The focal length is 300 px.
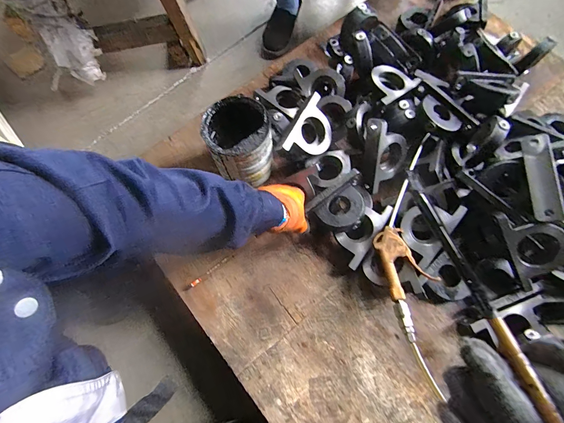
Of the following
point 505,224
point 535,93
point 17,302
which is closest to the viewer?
point 17,302

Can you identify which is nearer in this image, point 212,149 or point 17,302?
point 17,302

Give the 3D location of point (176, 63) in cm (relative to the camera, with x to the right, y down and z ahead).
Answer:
(-31.6, -44.3, 89.6)

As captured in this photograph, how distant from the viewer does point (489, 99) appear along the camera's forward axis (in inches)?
24.77

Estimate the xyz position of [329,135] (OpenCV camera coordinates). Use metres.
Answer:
(0.102, -0.162, 0.641)

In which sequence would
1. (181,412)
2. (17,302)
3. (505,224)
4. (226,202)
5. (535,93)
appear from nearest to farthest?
(17,302), (226,202), (505,224), (181,412), (535,93)

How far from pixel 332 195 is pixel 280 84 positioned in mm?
328

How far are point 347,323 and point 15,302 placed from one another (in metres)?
0.510

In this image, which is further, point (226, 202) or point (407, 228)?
point (407, 228)

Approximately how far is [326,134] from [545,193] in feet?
1.367

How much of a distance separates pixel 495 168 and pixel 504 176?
0.022m

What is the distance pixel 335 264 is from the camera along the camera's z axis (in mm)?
614

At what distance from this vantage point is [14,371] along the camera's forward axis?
0.191 meters

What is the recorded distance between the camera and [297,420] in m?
0.526

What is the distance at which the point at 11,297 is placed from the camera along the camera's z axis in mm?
205

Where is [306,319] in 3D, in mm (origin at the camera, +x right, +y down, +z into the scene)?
(48, 209, 581)

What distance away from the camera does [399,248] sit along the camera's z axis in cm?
57.3

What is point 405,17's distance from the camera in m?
0.785

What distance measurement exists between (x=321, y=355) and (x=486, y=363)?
46.0 centimetres

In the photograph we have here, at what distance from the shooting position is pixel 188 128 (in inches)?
27.93

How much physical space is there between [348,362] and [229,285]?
26.8 cm

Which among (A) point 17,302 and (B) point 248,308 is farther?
(B) point 248,308

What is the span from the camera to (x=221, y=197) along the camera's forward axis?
0.368 m
